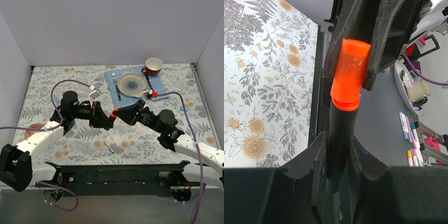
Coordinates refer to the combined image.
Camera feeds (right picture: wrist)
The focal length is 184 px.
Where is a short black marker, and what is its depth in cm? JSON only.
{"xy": [341, 122], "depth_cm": 10.5}
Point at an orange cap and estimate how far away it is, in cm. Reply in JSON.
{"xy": [350, 75], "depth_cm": 9.0}
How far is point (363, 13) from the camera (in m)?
0.108
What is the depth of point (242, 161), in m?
0.301
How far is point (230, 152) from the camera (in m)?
0.295
